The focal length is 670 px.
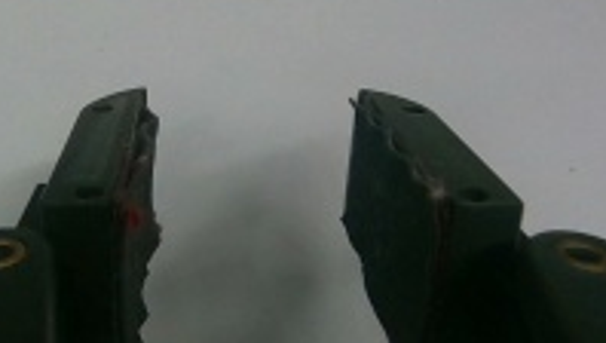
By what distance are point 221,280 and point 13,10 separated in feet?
0.262

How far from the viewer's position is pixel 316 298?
0.120m

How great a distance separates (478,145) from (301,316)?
52 mm

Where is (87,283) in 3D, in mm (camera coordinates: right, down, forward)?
(-24, 12, 71)

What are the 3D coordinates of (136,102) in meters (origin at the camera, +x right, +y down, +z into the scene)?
(-0.024, -0.010, 0.093)

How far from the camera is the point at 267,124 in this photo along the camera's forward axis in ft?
0.449

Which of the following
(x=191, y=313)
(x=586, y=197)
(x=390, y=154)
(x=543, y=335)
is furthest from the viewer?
(x=586, y=197)

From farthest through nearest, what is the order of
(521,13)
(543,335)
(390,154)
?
(521,13) > (390,154) > (543,335)

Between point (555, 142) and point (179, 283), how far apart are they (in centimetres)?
8.2

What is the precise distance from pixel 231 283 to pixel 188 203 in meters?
0.017

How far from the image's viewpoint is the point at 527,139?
5.68 inches

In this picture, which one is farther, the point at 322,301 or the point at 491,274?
the point at 322,301

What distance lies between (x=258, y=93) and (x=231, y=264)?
3.9cm

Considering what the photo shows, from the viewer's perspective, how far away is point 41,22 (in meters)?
0.142

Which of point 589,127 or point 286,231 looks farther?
point 589,127

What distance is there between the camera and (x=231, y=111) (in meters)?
0.137

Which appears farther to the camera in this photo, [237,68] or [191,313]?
[237,68]

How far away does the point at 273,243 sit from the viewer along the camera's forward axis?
0.124m

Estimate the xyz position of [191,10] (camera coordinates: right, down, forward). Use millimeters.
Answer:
(-26, -37, 150)

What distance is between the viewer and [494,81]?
15.1 centimetres

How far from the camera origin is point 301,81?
14.4 cm

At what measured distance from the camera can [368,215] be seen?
93 mm

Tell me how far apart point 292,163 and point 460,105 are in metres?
0.039
